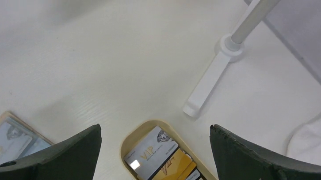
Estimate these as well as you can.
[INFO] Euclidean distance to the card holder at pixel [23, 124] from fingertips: 0.296 metres
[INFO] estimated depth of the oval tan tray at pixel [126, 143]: 0.321 metres
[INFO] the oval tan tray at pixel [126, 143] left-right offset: 0.049 metres to the left
